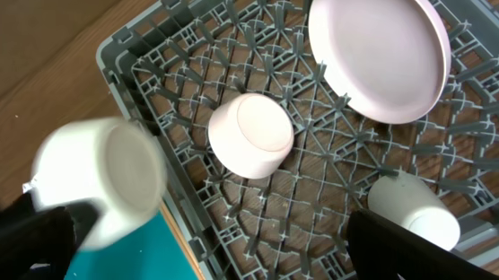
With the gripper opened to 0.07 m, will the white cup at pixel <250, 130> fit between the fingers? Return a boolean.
false
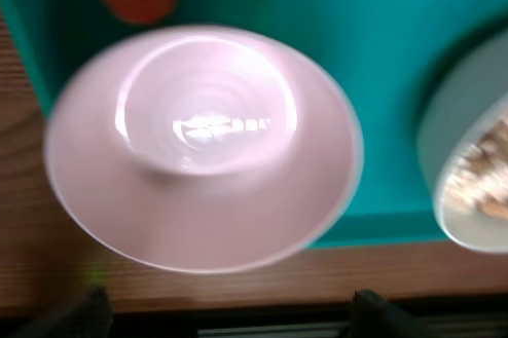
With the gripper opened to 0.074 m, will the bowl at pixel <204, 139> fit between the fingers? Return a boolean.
false
